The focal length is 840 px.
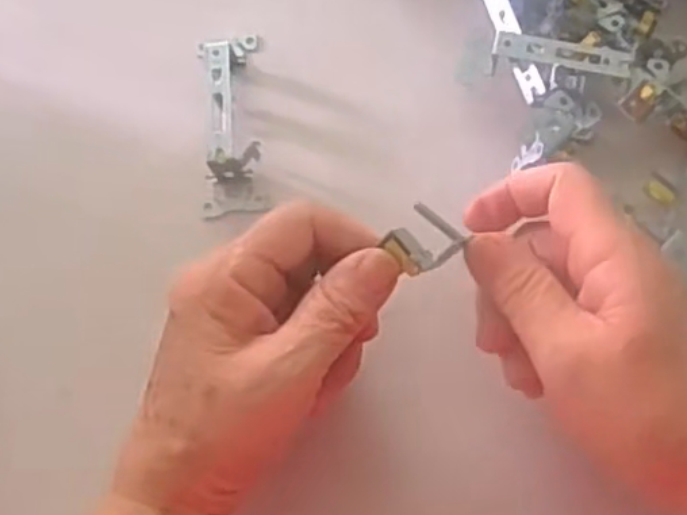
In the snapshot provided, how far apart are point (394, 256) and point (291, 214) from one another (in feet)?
0.14

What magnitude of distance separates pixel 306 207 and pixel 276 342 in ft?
0.18

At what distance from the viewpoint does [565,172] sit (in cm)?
32.1

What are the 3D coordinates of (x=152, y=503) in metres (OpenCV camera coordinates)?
(-0.064, 0.085, 0.322)

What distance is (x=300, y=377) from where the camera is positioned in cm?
31.5

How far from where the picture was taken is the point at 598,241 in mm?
304

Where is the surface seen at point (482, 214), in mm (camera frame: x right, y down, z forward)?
(59, -18, 344)

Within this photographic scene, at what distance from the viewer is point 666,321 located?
0.945 feet

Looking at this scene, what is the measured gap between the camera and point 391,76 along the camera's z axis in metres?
0.45

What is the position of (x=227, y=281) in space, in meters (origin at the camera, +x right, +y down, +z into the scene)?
(-0.040, 0.008, 0.327)

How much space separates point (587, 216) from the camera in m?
0.31

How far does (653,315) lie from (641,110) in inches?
5.26

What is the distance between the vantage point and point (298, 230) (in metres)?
0.34

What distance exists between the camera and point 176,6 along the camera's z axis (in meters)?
0.49

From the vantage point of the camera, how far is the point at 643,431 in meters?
0.29
